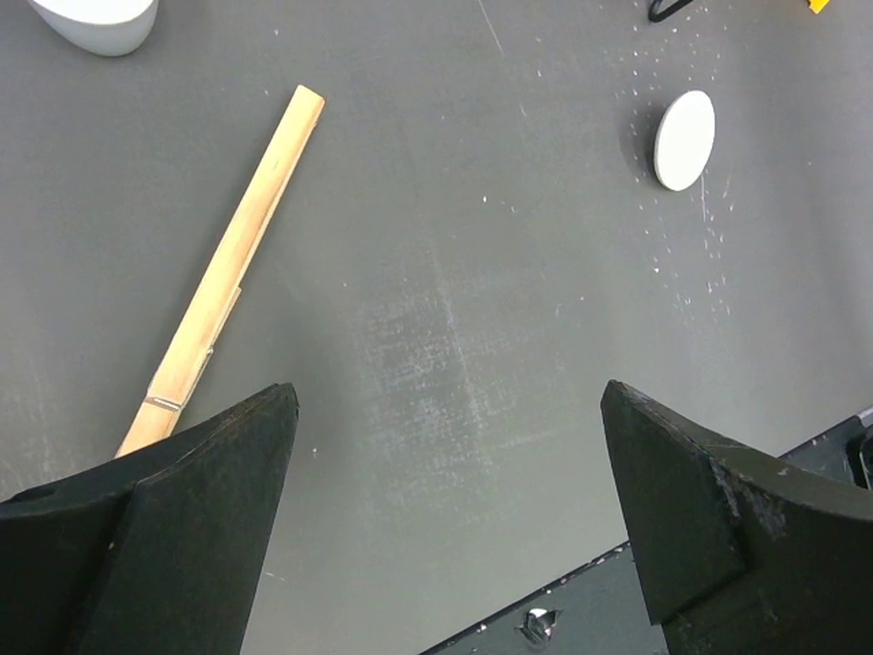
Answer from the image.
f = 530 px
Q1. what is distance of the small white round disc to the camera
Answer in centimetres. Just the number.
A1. 29.4

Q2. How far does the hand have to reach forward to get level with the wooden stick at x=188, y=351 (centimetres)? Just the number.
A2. 3.6

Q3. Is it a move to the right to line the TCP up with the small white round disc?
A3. yep

